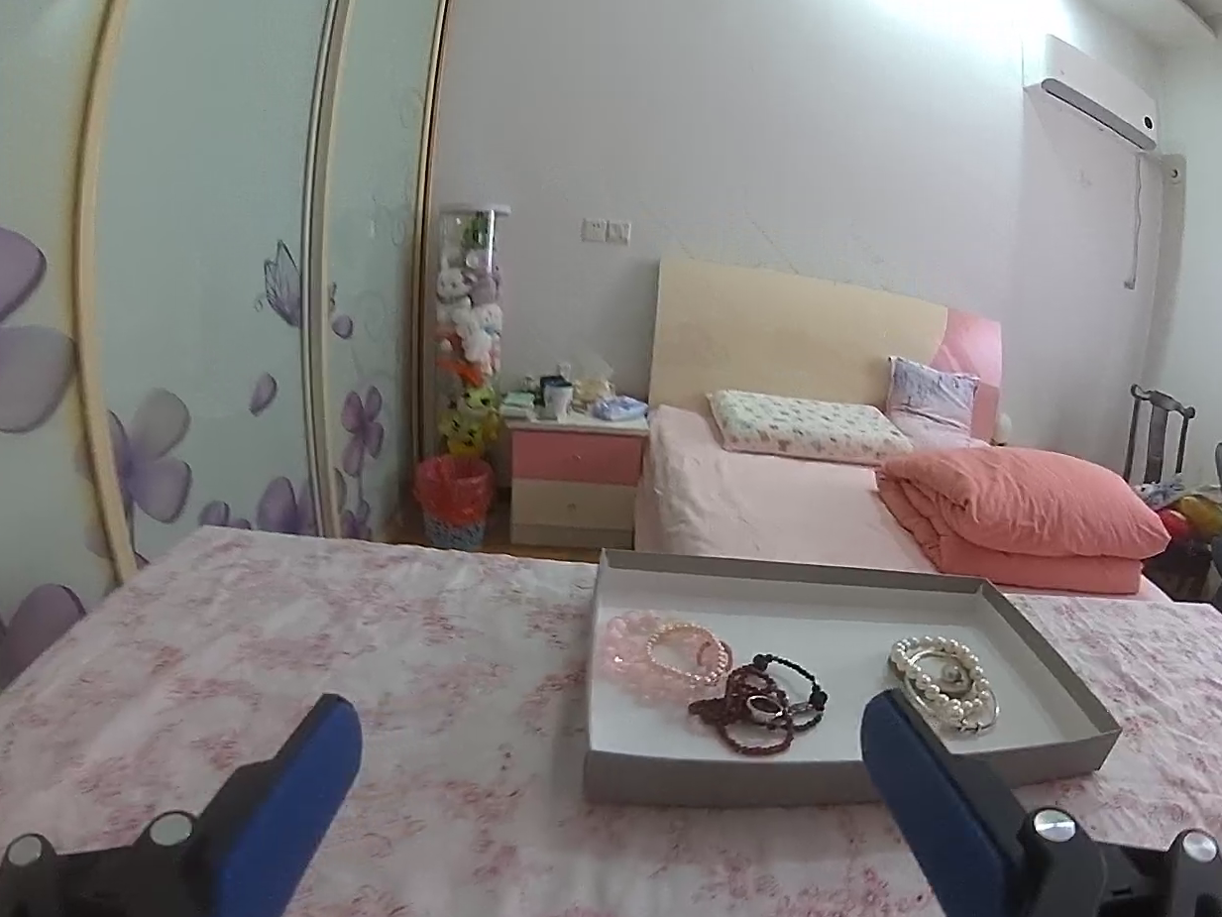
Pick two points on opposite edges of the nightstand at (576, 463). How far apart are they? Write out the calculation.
Actual span ≈ 45.9 cm
Edge pixels: (575, 546), (578, 414)
Span in pixels = √((578 − 575)² + (546 − 414)²) = 132 px
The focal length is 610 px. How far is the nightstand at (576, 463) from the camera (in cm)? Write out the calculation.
Distance = focal length × actual span / span in pixels = 610 × 45.9 / 132 = 212.1 cm
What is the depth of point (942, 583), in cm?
44.7
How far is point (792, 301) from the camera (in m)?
2.081
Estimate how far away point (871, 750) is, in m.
0.104
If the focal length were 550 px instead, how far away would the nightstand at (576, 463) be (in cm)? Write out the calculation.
Distance = focal length × actual span / span in pixels = 550 × 45.9 / 132 = 191.2 cm
